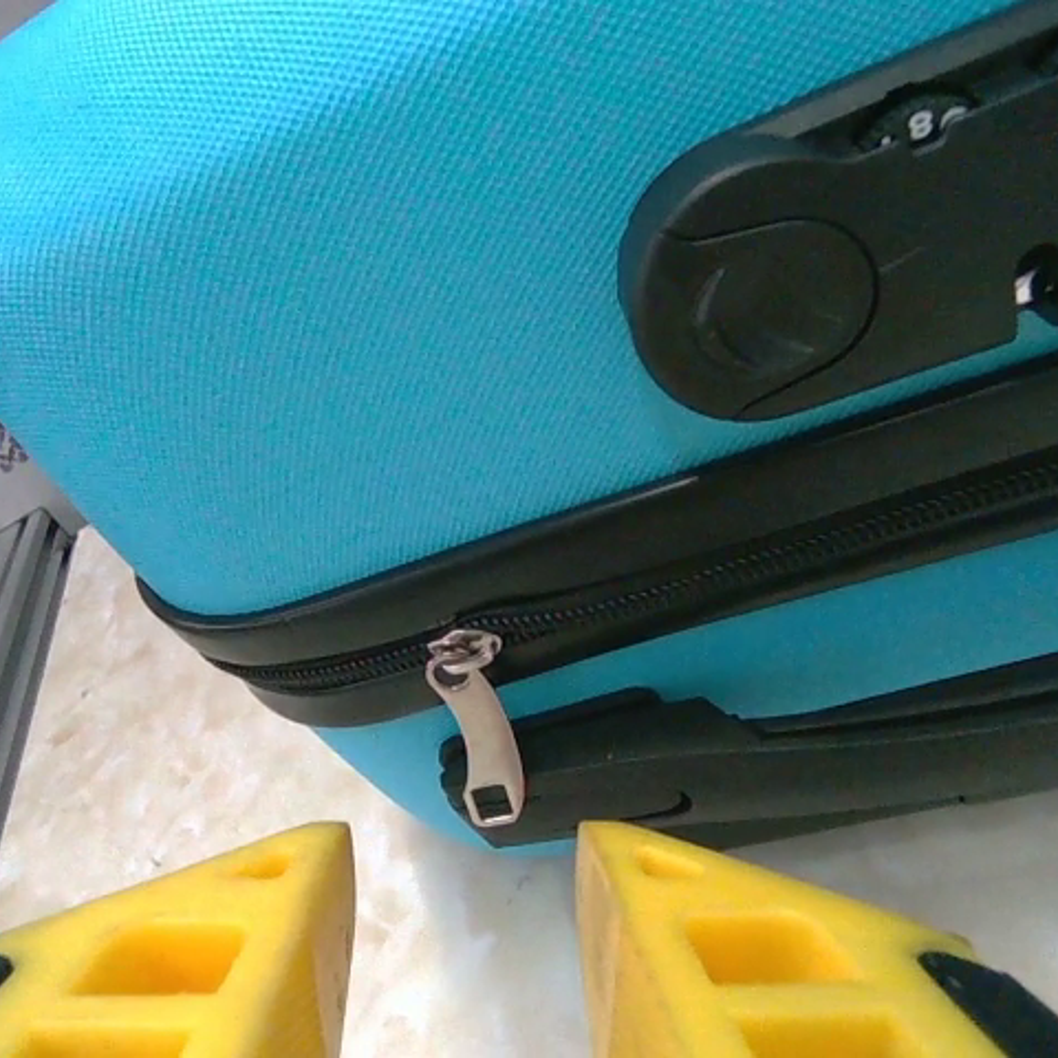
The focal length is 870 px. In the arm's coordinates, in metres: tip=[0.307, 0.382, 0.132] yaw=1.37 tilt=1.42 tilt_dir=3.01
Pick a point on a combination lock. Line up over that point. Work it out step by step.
Combination lock: pixel (902, 210)
Going straight down, the gripper lands: below the picture
Error right in the picture ≈ 0.065 m
Error up in the picture ≈ 0.035 m
Picture right, in the arm's axes = (cos(yaw), sin(yaw)) = (cos(1.37), sin(1.37)) = (0.199, 0.980)
Picture up, in the arm's axes = (-sin(yaw), cos(yaw)) = (-0.980, 0.199)
Move = error right × picture right + error up × picture up = 0.065 × (0.199, 0.980) + 0.035 × (-0.980, 0.199) = (-0.021, 0.071) m
New position = tip + move = (0.307, 0.382) + (-0.021, 0.071) = (0.286, 0.453) m
Distance to move = √((-0.021)² + 0.071²) = 0.074 m
Lined up to begin with (within 0.02 m)? 0.074 ≥ 0.02, so no
